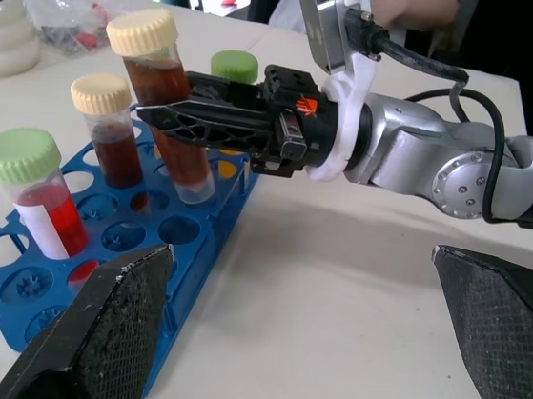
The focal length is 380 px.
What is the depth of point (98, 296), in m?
0.067
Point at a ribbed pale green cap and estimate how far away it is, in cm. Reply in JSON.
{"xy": [18, 156], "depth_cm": 18.5}
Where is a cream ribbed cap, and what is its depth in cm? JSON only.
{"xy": [137, 33], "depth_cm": 18.0}
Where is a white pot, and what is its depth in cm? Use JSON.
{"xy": [2, 47], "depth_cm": 44.7}
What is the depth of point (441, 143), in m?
0.225
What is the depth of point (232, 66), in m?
0.261
